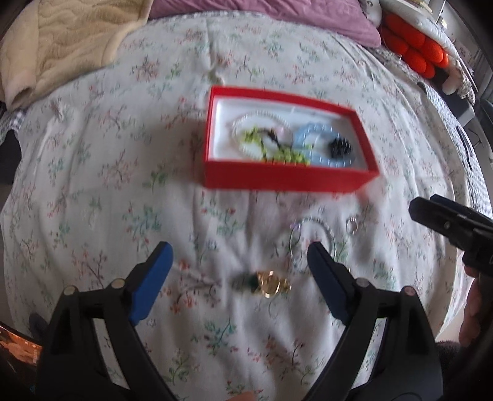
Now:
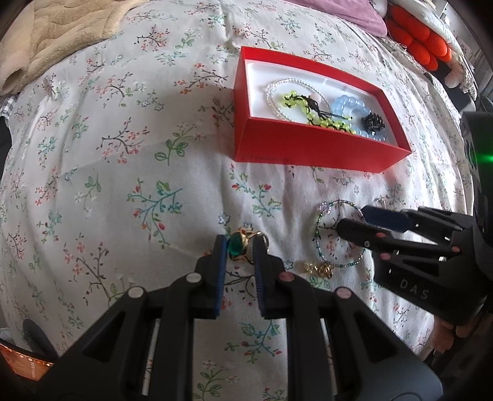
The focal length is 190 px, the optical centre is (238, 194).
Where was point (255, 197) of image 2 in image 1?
[221, 219]
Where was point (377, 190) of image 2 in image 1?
[346, 210]
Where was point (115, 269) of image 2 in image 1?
[111, 272]
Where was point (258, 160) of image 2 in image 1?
[227, 188]
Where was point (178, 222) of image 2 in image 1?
[158, 238]
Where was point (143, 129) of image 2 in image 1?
[134, 161]
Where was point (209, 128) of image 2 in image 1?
[186, 161]
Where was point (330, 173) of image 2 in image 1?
[294, 196]
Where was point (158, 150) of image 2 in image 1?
[145, 179]
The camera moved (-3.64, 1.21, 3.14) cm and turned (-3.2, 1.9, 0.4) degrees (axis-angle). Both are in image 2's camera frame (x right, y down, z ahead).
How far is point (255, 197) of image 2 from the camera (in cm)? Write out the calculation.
Same point in image 1: (221, 219)
Lens distortion: small
With the camera's turn undone = (221, 219) rotated by (3.2, -1.9, -0.4) degrees = (215, 208)
Parallax in x = 215 - 255 = -40 px
Pixels from centre = 215 - 238 = -23 px
Depth = (focal length · move right - pixels from centre · move ahead) / parallax = (190 · (-3.64) - (-23) · 3.14) / (-40) = (-691.6 - (-72.22)) / (-40) = -619.38 / (-40) = 15.5 cm
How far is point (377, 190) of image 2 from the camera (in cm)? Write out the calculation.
Same point in image 1: (346, 210)
Lens distortion: too large to triangulate
Depth by eye ≈ 17.2 cm
